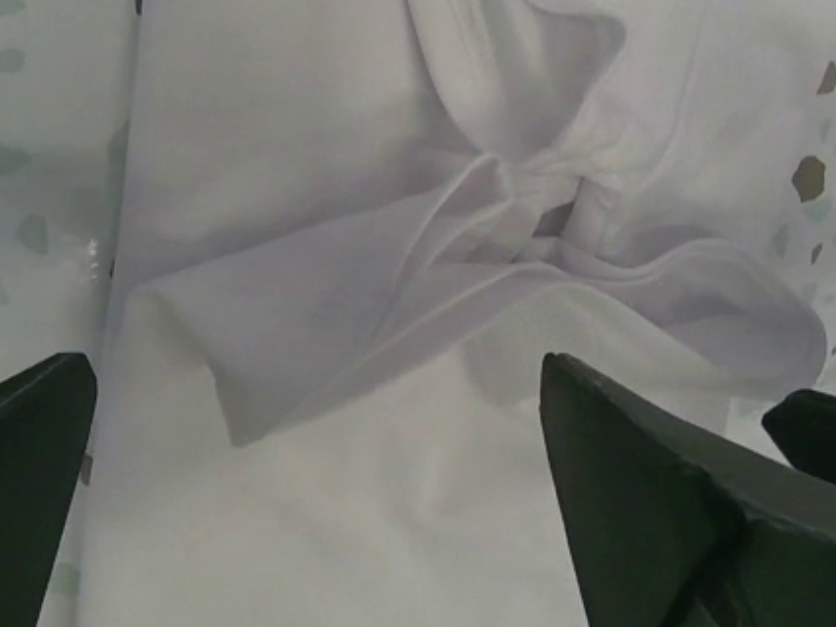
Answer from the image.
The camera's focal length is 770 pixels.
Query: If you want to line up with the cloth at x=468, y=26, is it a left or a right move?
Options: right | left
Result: right
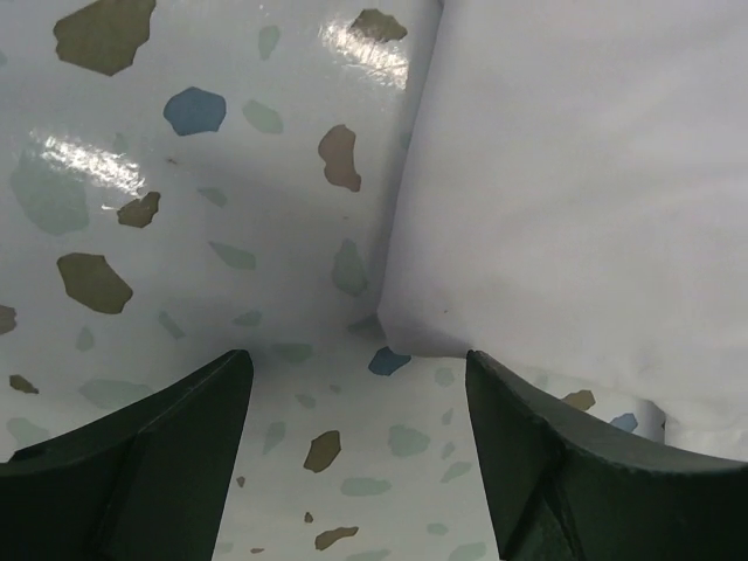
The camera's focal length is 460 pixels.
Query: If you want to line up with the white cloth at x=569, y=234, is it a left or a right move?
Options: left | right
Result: right
